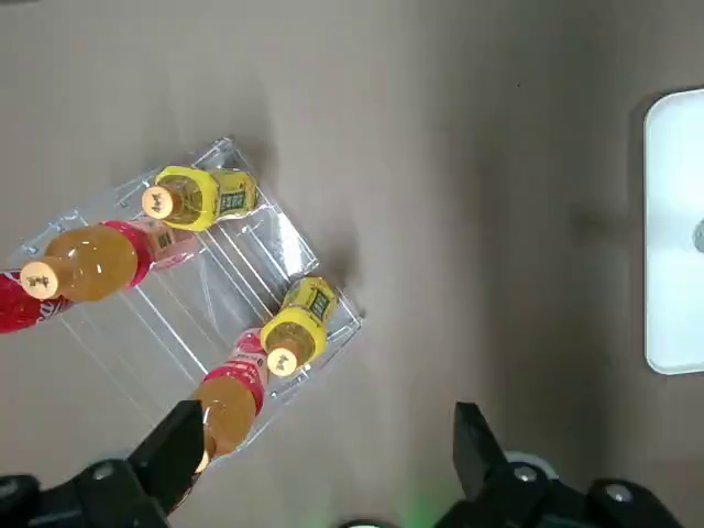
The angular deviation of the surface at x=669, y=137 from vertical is 90°.
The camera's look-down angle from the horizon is 78°.
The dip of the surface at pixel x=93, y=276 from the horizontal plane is 72°.
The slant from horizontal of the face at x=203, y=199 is 59°.
